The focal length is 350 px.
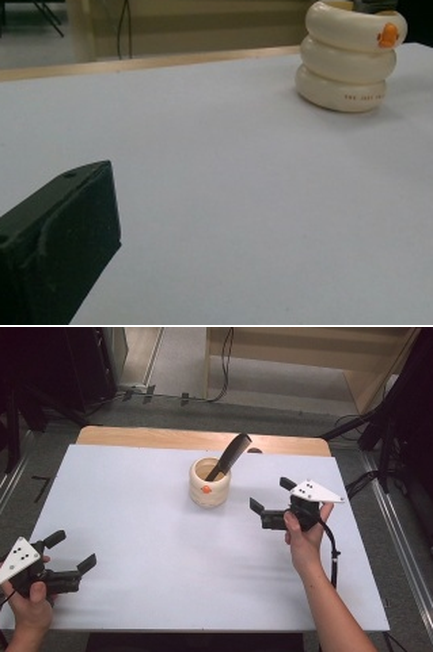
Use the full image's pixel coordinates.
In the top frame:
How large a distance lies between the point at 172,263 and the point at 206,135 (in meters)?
0.140

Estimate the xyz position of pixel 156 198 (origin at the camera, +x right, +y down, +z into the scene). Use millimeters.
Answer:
(-38, 24, 231)

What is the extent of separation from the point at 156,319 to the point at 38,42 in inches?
124.21

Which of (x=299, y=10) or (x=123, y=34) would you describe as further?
(x=299, y=10)

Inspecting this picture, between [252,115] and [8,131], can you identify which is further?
[252,115]

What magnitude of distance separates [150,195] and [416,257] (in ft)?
0.560

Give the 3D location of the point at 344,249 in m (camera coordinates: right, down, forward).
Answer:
(0.076, 0.052, 0.198)

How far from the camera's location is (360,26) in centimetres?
31.1

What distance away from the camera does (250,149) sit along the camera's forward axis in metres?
0.290

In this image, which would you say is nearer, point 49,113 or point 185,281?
point 185,281

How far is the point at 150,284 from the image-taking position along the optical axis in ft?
0.577

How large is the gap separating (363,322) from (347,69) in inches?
9.81

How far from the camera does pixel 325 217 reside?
221 mm

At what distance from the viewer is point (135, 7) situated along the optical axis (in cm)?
150.4

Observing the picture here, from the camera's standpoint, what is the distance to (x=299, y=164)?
27.3 centimetres

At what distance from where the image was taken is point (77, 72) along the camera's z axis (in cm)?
46.5

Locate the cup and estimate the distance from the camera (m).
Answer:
(350,53), 0.327 m

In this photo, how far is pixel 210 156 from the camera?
276 millimetres
